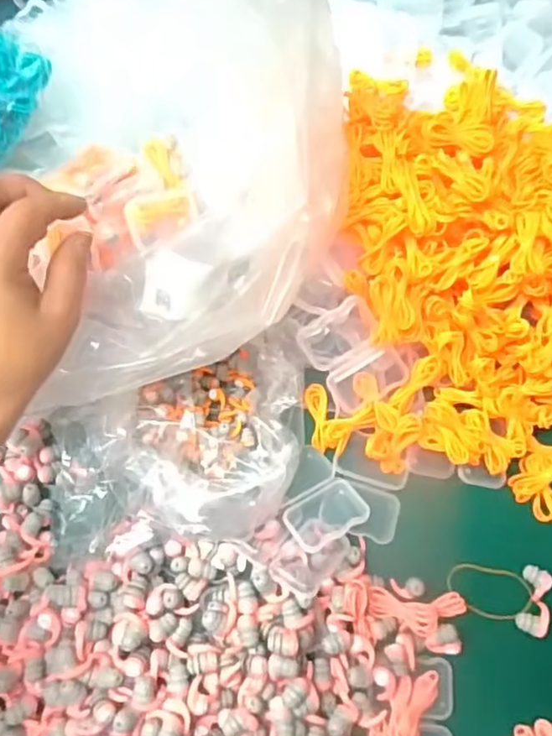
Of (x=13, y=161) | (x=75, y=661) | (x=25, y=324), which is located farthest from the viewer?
(x=13, y=161)

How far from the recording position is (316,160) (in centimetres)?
36.8

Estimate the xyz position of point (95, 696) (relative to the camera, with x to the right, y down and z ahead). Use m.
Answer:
(-0.111, 0.202, 0.375)

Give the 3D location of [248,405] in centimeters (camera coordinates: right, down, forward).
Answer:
(-2.1, 2.8, 46.0)

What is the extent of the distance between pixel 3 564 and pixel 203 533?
0.477 ft

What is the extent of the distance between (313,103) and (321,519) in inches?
10.93

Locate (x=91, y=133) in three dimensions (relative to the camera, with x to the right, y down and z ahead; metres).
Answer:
(-0.147, -0.186, 0.479)

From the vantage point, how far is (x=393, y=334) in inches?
16.92

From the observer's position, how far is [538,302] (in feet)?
1.513

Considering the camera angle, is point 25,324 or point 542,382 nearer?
point 25,324

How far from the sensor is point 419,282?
43.3cm

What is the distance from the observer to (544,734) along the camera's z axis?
40.5 cm

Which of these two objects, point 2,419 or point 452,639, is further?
point 452,639

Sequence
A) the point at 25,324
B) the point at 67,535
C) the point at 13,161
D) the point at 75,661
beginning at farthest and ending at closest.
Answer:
the point at 13,161
the point at 67,535
the point at 75,661
the point at 25,324

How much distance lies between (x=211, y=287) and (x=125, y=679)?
0.246m

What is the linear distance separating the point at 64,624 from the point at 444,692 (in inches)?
10.00

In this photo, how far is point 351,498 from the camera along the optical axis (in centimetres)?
43.5

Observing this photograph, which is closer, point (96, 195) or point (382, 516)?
point (96, 195)

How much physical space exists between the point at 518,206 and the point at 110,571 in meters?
0.367

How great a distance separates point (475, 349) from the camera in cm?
46.2

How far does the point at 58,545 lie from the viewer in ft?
1.411

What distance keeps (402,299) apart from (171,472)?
0.645ft

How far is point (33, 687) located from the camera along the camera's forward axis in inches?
15.22
